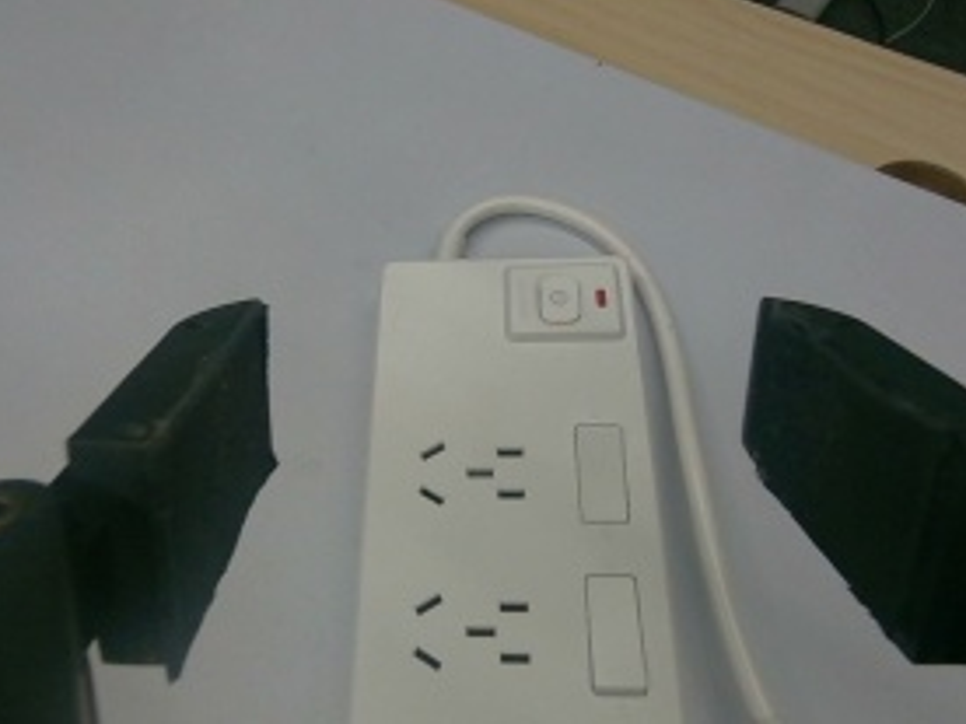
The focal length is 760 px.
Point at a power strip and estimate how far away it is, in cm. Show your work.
Pixel: (516, 617)
Edge pixels: (369, 491), (652, 491)
Apparent size = 652 - 369 = 283 px
True size: about 8.2 cm
Distance = focal length * true size / apparent size = 760 * 8.2 / 283 = 22.0 cm
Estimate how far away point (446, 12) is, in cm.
36.6
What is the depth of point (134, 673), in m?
0.23
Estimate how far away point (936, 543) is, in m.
0.07
